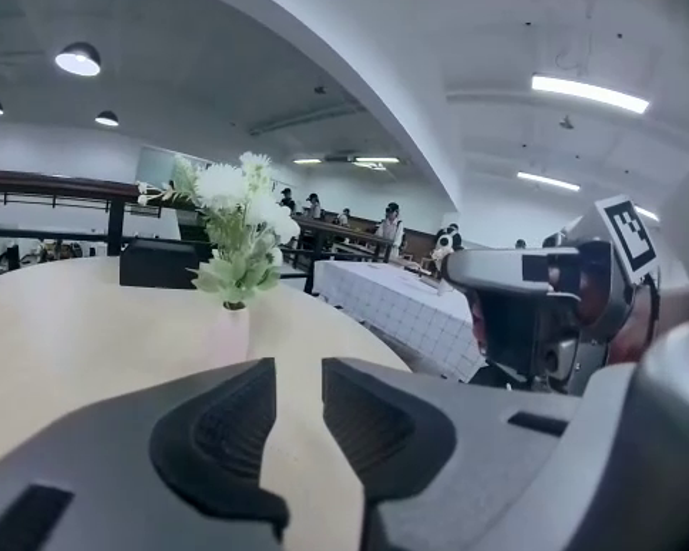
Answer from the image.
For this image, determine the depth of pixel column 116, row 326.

251 mm

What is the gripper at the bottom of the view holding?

It doesn't appear to be holding anything, as there is an empty gap between its fingers.

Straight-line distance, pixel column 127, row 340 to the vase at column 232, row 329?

214 mm

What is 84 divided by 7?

It's 12.

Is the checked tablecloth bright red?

No, the checked tablecloth is white.

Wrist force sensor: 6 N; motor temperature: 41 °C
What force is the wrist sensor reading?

6 N

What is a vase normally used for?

A vase is normally used for holding and displaying flowers.

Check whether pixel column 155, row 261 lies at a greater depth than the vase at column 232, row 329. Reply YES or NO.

YES

